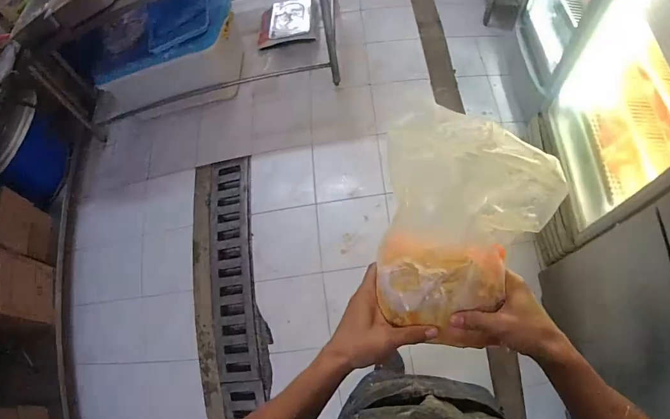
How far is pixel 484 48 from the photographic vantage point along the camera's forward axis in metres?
1.790

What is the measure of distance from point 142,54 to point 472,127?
1.696m

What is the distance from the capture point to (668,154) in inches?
30.24

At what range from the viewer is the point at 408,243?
1.240 feet

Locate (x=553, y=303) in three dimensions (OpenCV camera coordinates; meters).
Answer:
(0.740, 0.318, 1.156)

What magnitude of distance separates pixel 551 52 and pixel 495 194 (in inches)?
54.37

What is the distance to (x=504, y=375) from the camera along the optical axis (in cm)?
120.3

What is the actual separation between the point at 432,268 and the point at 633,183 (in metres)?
0.875

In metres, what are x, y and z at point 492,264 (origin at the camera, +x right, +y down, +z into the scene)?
(0.165, 0.058, 0.385)

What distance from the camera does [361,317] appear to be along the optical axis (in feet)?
1.328

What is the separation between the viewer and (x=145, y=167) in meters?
1.757

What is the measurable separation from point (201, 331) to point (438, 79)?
5.169 feet

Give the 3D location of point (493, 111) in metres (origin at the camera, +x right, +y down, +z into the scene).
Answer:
(0.710, -0.468, 1.658)

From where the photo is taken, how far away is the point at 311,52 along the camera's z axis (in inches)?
76.12

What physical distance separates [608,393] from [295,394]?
0.344 metres

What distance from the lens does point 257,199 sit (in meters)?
1.655

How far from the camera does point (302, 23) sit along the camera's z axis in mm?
1877
